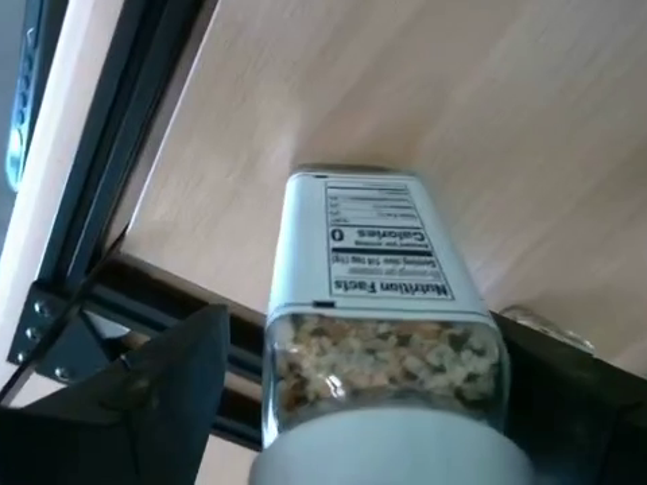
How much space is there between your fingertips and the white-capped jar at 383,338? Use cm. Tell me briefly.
Right now, the white-capped jar at 383,338 is 3.6 centimeters from the gripper tips.
